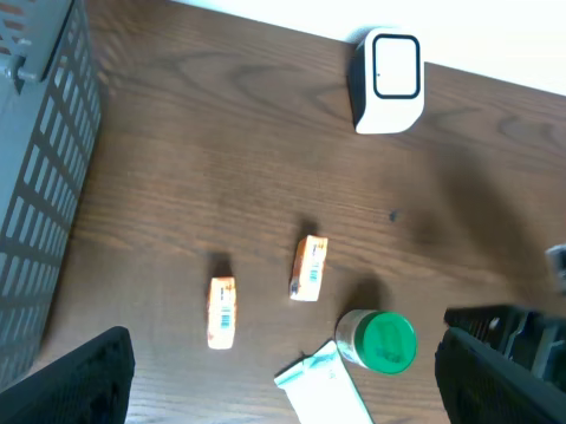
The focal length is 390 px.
> How much approach distance remains between the fingertips and the green lid? [cm] Answer in JSON.
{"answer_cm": 23.9}
> Must the jaws be moved left so they line up with the green lid? Answer in JSON.
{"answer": false}
